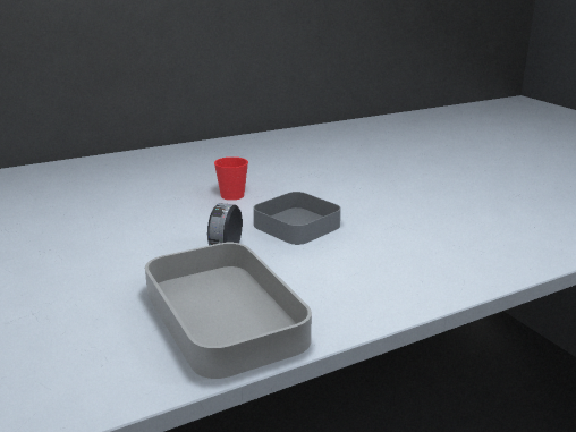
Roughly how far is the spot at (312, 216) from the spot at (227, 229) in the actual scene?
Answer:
24cm
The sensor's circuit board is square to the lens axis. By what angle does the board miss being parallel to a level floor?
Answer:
66 deg
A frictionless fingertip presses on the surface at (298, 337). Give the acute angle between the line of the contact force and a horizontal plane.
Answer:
0 deg
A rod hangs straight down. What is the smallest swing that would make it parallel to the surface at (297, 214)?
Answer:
90 deg
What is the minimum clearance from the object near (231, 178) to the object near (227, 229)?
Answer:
18cm
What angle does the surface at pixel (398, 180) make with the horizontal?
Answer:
0 deg
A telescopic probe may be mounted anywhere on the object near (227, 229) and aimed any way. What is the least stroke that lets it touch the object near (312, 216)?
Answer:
5cm
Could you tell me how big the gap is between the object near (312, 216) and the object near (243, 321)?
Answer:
12cm
